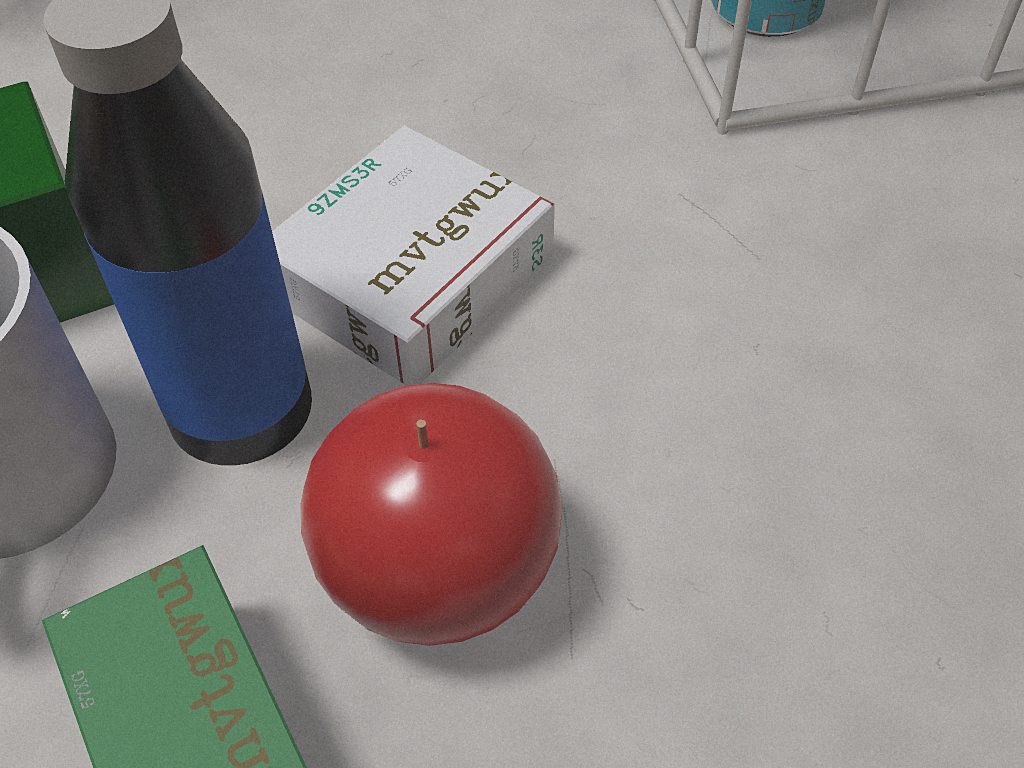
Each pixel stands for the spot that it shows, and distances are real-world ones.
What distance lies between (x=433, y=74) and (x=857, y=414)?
0.247 meters

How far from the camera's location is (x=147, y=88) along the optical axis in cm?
28.1

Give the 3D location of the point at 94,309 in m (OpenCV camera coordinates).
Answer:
(-0.157, -0.028, 0.429)

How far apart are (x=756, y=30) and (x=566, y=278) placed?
17.5cm

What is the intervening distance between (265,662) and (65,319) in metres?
0.164

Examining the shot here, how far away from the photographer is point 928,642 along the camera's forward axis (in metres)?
0.348

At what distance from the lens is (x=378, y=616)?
12.23 inches

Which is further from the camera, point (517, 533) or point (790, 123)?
point (790, 123)

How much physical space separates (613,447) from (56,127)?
0.946 feet

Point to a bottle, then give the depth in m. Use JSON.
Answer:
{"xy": [179, 231], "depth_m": 0.302}

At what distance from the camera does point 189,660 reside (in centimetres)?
30.3

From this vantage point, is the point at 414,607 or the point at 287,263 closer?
the point at 414,607

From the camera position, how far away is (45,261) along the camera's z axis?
0.403m

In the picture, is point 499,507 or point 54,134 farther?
point 54,134

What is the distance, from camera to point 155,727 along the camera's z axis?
292mm

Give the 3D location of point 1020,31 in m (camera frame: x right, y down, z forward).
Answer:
(0.238, -0.165, 0.531)

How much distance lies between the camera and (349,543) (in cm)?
30.4

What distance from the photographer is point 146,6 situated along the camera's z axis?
0.905 ft
